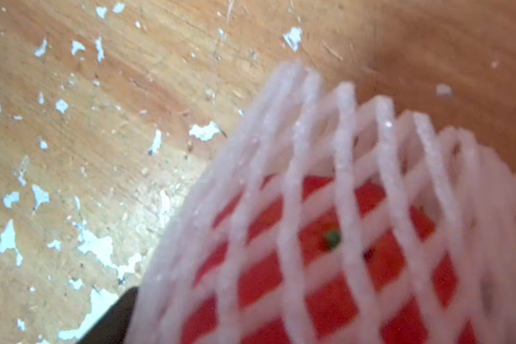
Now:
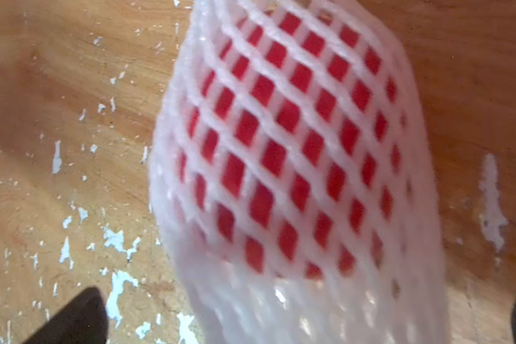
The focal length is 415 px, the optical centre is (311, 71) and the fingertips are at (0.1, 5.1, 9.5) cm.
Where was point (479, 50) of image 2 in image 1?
out of view
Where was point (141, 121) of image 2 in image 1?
[153, 92]
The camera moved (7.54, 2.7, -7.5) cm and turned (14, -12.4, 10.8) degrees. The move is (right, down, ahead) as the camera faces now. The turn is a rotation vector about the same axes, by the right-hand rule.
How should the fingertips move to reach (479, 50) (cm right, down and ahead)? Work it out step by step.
Match in image 1: out of view, so can't triangulate
Depth by eye ≈ 14.8 cm
Right of the camera = (x - centre x) · depth / focal length = (479 - 311) · 14.8 / 415 = 6.0 cm
Down from the camera = (y - centre y) · depth / focal length = (50 - 71) · 14.8 / 415 = -0.7 cm
Offset = (right, down, depth) - fingertips = (6.0, -0.7, 14.8) - (0.1, 5.1, 9.5) = (5.9, -5.8, 5.3) cm
Between the fingers? no
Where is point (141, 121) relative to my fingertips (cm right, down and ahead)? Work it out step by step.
Match in image 1: (153, 92)
Lens distortion: small
Corrected for the turn = (153, 92) rotated by (-14, 12.4, -10.8) degrees = (260, 214)
Parallax in x = 260 - 141 = 119 px
Pixels from centre = 260 - 311 = -51 px
Depth = (focal length · move right - pixels from centre · move ahead) / parallax = (415 · 7.54 - (-51) · (-7.5)) / 119 = (3129.1 - 382.5) / 119 = 2746.6 / 119 = 23.1 cm
Right of the camera ≈ -9.5 cm
Down from the camera ≈ 2.6 cm
Offset = (right, down, depth) - fingertips = (-9.5, 2.6, 23.1) - (0.1, 5.1, 9.5) = (-9.6, -2.5, 13.6) cm
Between the fingers? no
